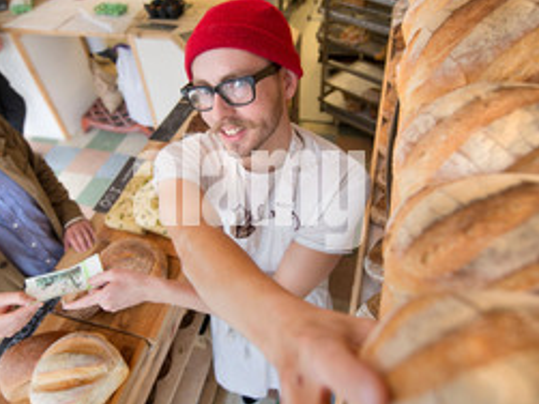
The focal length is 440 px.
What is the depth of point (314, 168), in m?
0.718
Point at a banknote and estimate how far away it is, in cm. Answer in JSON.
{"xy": [63, 280], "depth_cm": 75.1}
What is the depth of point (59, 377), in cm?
64.4
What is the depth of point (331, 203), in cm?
70.7
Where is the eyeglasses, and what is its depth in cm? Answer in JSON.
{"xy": [226, 91], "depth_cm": 62.9}
